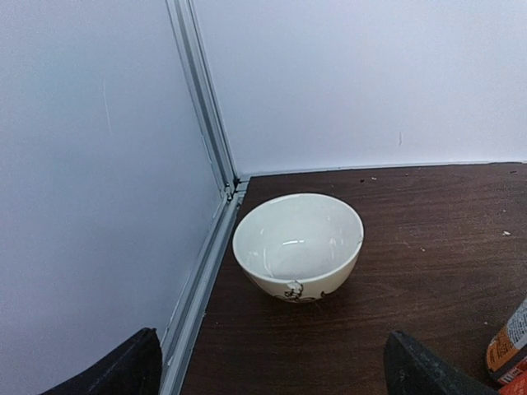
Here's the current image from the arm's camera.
Measured sideways from the fingers, the position of the white bowl at (297, 244) is 0.025 meters to the right.
From the viewpoint of this photo, the white bowl at (297, 244) is 0.290 meters away.
